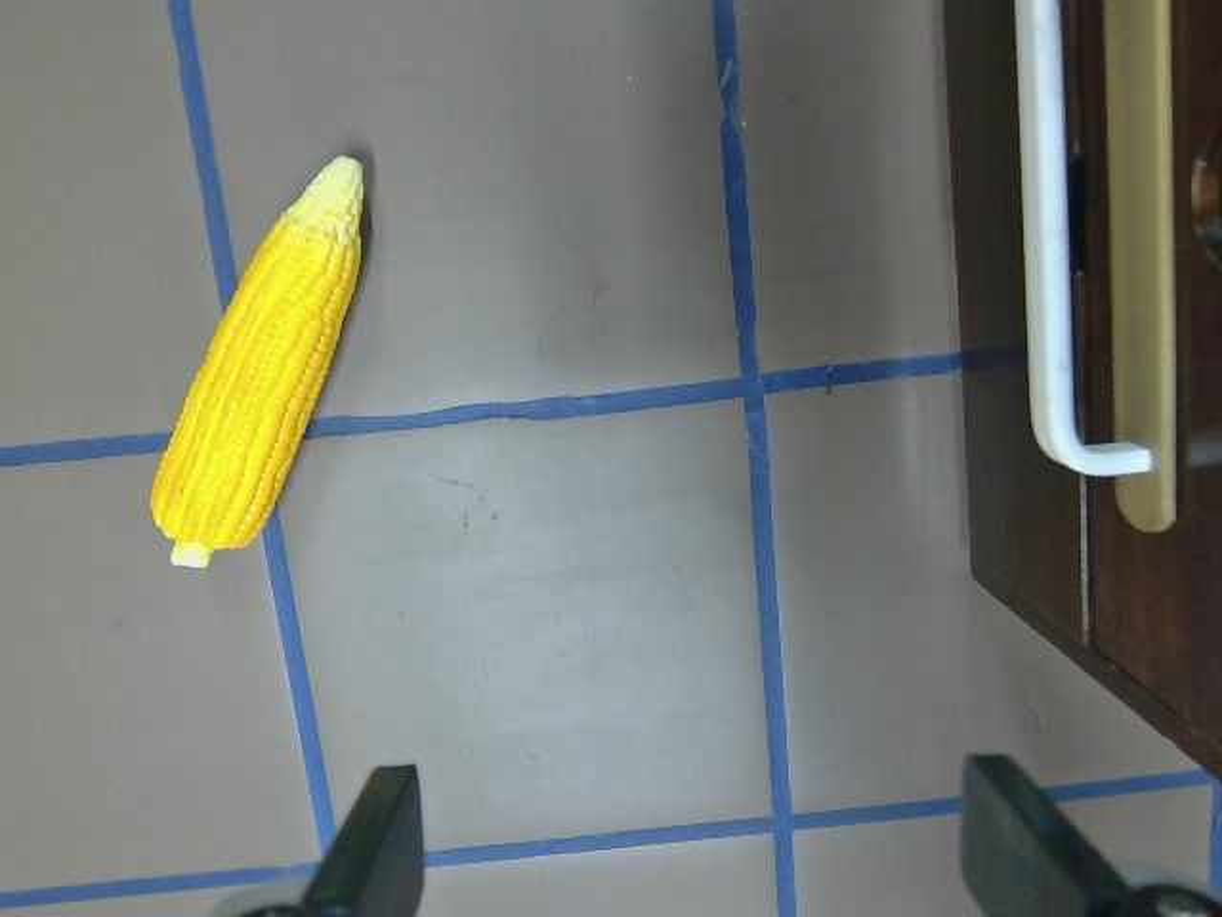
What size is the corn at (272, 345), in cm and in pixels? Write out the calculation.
Actual size ~ 21.9 cm
Edges: (186, 564), (347, 159)
Size in pixels = sqrt((347 - 186)**2 + (564 - 159)**2) = 436 px
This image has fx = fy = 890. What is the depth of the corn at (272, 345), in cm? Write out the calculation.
Depth = focal length * actual size / size in pixels = 890 * 21.9 / 436 = 44.7 cm
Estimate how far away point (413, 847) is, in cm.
13.6
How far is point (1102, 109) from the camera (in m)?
0.28
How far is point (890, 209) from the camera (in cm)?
43.6
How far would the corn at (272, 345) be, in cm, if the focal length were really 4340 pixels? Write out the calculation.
Depth = focal length * actual size / size in pixels = 4340 * 21.9 / 436 = 218.0 cm
